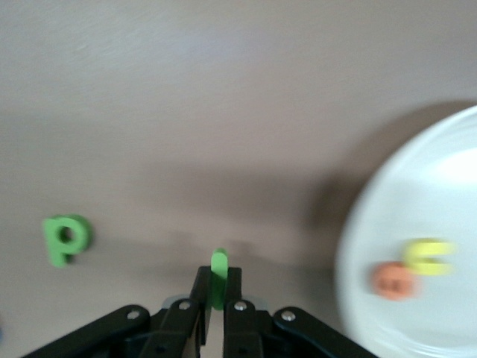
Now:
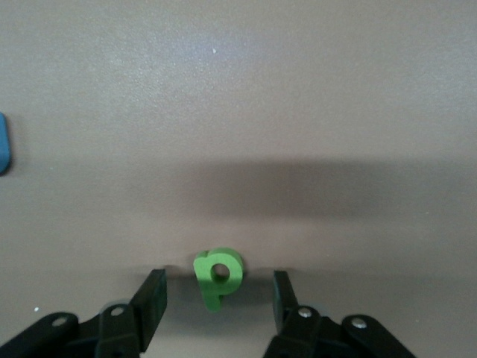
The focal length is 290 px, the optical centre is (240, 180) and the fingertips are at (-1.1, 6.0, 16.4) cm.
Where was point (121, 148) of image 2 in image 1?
out of view
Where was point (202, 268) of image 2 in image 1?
[49, 228]
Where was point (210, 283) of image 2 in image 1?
[55, 241]
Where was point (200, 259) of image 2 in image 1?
[49, 220]
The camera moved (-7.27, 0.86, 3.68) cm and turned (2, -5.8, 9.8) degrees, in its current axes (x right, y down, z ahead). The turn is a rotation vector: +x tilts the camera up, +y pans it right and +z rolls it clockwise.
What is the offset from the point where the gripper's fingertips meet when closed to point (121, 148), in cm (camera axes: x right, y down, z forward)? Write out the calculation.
In image 1: out of view, so can't triangulate
Depth by eye: about 14.8 cm
Right of the camera = (x - centre x) * depth / focal length = (121 - 240) * 14.8 / 290 = -6.1 cm
Down from the camera = (y - centre y) * depth / focal length = (148 - 180) * 14.8 / 290 = -1.6 cm
Offset = (right, down, depth) - fingertips = (-6.1, -1.6, 14.8) - (-1.1, 6.0, 16.4) = (-5.0, -7.6, -1.6) cm
Is that point where the fingertips would close? no
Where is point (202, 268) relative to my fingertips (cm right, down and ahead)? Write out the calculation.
In image 1: (49, 228)
Lens distortion: small
Corrected for the turn = (49, 228) rotated by (-2, 5.8, -9.8) degrees = (98, 263)
Parallax in x = 98 - 202 = -104 px
Pixels from centre = 98 - 240 = -142 px
Depth = (focal length * move right - pixels from centre * move ahead) / parallax = (290 * (-7.27) - (-142) * 3.68) / (-104) = (-2108.3 - (-522.56)) / (-104) = -1585.74 / (-104) = 15.2 cm
Right of the camera = (x - centre x) * depth / focal length = (202 - 240) * 15.2 / 290 = -2.0 cm
Down from the camera = (y - centre y) * depth / focal length = (268 - 180) * 15.2 / 290 = 4.6 cm
Offset = (right, down, depth) - fingertips = (-2.0, 4.6, 15.2) - (-1.1, 6.0, 16.4) = (-0.9, -1.4, -1.2) cm
Is that point where the fingertips would close? maybe
